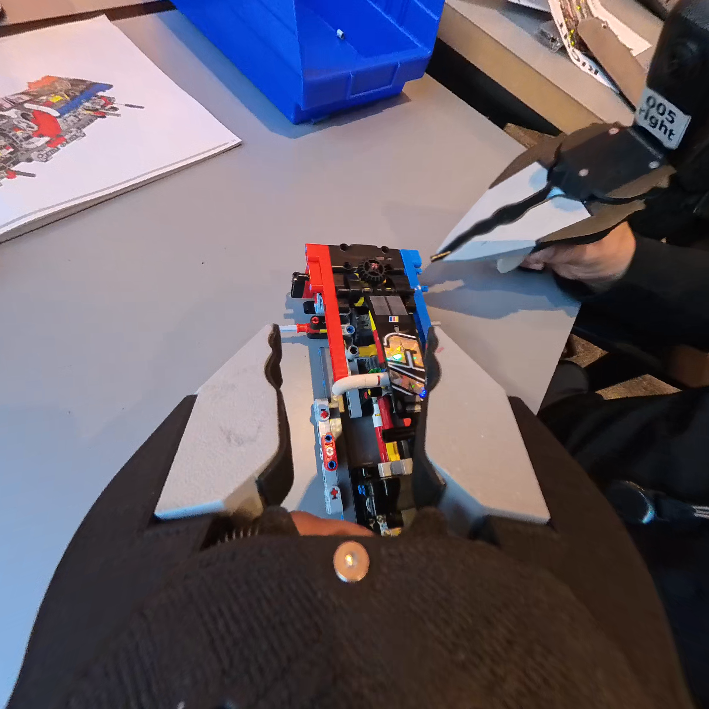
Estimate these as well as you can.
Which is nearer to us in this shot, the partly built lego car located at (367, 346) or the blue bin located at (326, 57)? The nearer to the camera, of the partly built lego car located at (367, 346) and the blue bin located at (326, 57), is the partly built lego car.
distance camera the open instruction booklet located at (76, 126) The z-distance from the camera to the open instruction booklet located at (76, 126) is 25 centimeters.
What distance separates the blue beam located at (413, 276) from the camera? The camera is separated from the blue beam located at (413, 276) by 23 centimeters.
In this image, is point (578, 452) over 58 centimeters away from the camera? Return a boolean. false
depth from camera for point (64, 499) Seen from the camera, point (64, 499) lies at a depth of 16 centimeters.
